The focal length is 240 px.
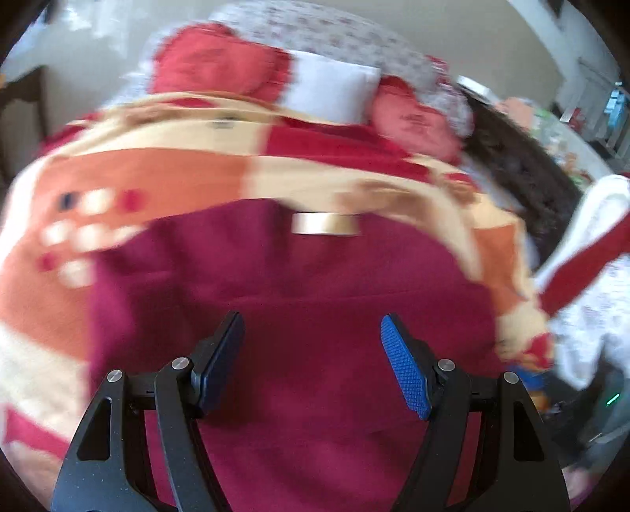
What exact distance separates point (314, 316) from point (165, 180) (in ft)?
0.662

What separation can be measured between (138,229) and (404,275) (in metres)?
0.263

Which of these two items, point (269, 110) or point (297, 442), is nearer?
point (297, 442)

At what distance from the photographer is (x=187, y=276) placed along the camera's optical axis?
0.183 m

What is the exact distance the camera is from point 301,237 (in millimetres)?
217

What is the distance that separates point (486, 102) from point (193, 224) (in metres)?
1.439

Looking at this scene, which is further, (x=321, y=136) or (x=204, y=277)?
(x=321, y=136)

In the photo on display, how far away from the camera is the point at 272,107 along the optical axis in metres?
0.403

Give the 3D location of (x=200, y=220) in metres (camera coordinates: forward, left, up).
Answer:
(0.193, 0.096, 0.032)

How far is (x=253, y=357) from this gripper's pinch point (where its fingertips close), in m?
0.069

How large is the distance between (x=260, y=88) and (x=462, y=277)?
2.029 feet

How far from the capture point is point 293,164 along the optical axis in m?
0.274

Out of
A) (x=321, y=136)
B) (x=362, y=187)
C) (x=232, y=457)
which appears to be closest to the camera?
(x=232, y=457)

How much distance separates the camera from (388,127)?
690mm

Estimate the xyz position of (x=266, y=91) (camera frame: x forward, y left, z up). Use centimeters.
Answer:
(51.8, 11.7, 43.4)

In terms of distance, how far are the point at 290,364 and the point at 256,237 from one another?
0.108 meters

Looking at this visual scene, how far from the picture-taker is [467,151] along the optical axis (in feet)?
3.317

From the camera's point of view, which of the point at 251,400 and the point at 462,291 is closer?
the point at 251,400

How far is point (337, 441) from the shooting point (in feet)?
0.477

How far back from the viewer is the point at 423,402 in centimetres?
6.2

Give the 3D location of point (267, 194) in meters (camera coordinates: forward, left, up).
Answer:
(0.236, 0.044, 0.064)

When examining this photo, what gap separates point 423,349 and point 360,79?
808 millimetres

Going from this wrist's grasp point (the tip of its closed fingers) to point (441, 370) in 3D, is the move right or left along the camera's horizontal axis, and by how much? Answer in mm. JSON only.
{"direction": "right", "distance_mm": 47}

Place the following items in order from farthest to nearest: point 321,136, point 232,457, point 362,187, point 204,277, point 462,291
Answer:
point 321,136
point 362,187
point 462,291
point 204,277
point 232,457

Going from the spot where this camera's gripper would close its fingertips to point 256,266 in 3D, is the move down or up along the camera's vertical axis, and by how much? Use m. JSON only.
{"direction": "up", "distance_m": 0.028}

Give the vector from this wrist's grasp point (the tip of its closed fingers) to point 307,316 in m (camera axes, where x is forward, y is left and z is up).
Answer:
(0.065, 0.002, -0.013)

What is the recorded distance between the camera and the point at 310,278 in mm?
211
